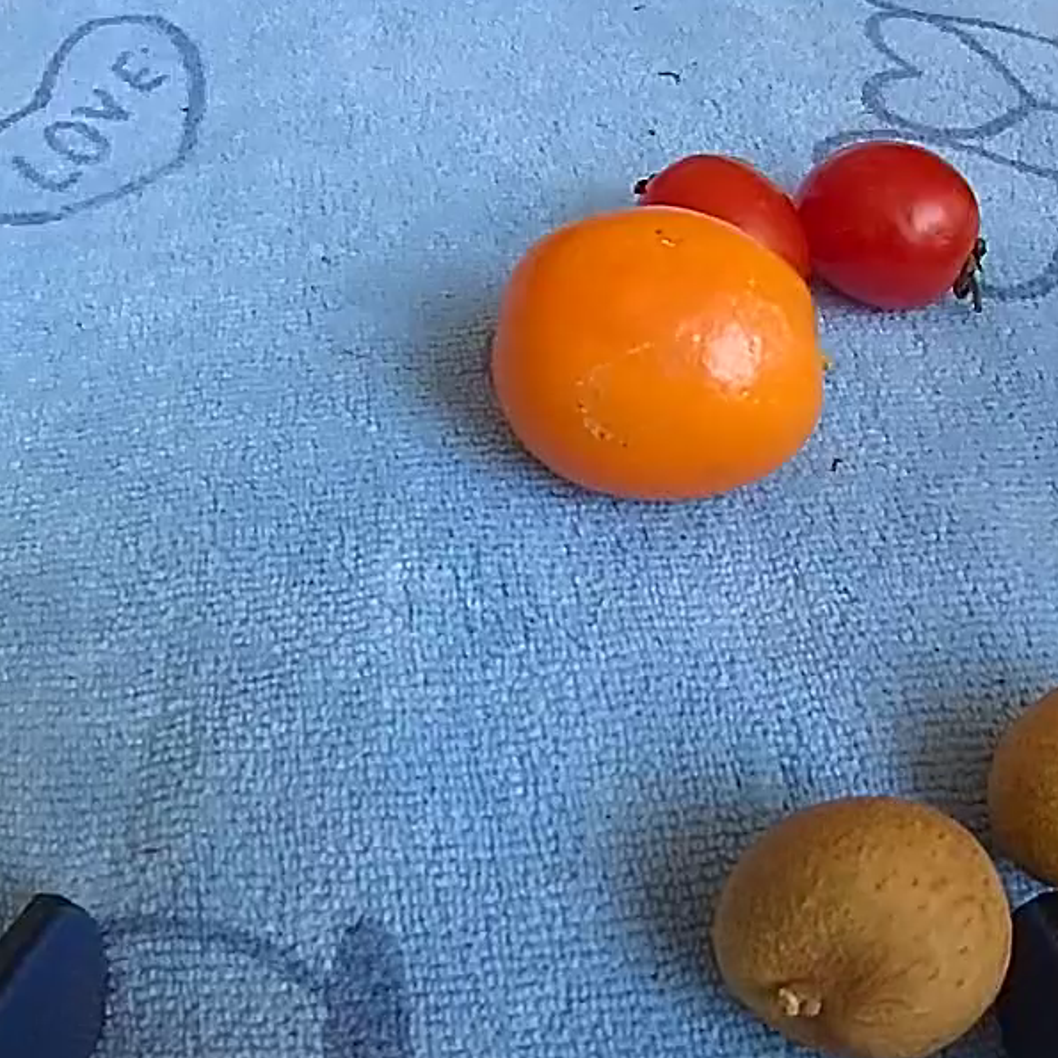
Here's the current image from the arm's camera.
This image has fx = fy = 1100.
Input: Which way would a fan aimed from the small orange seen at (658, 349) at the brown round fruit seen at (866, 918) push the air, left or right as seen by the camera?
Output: Right
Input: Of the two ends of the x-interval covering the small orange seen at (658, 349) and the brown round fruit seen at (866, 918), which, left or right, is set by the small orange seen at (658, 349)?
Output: Left
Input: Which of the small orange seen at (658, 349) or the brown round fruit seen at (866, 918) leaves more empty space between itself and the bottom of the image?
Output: The small orange
